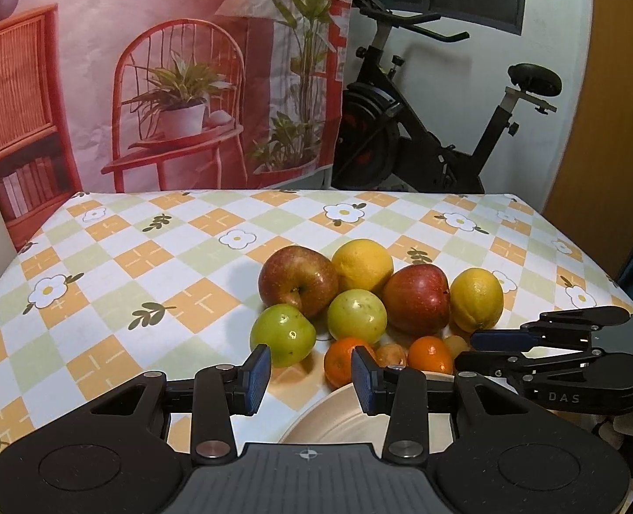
1. Any idea how far the spot at (x=121, y=256) is from the spot at (x=177, y=100)?
[a] 291.2 centimeters
[b] 58.6 centimeters
[c] 100.0 centimeters
[d] 170.6 centimeters
[b]
2. Which of the spot at (x=121, y=256) or the spot at (x=312, y=79) is the shorter distance from the camera?
[a] the spot at (x=121, y=256)
[b] the spot at (x=312, y=79)
[a]
3. Distance of the spot at (x=312, y=288) from the lens?
[a] 25.7 centimeters
[b] 14.7 centimeters
[c] 8.4 centimeters
[a]
4. What's the distance to the spot at (x=518, y=269) from the camera position?
[a] 81.2 centimeters
[b] 17.6 centimeters
[c] 37.8 centimeters
[c]
5. The spot at (x=377, y=160) and the spot at (x=518, y=269): distance?
[a] 109.0 centimeters
[b] 153.4 centimeters
[c] 216.0 centimeters
[a]
